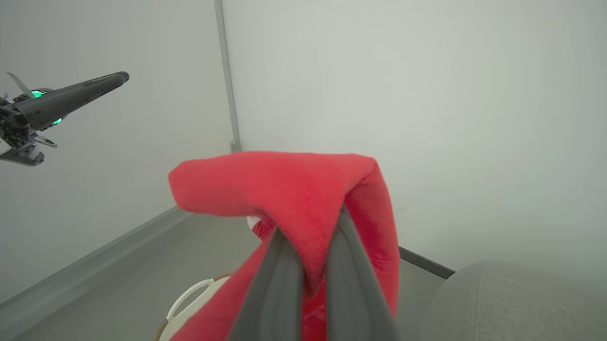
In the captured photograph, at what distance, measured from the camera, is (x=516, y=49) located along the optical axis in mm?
394
